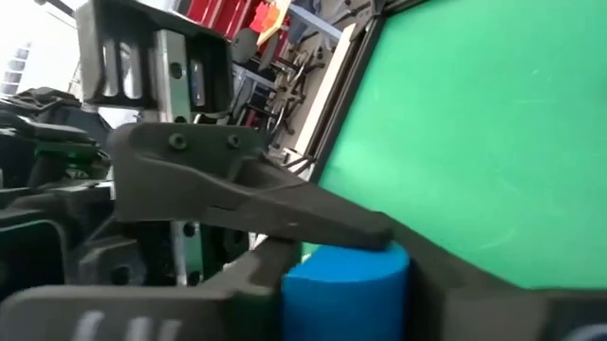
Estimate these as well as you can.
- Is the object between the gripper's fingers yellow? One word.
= No
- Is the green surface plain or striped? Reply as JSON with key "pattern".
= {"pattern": "plain"}
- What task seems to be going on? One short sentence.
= A robot gripper seems to be grasping a blue object over a green surface.
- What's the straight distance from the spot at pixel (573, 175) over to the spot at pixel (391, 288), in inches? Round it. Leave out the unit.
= 8
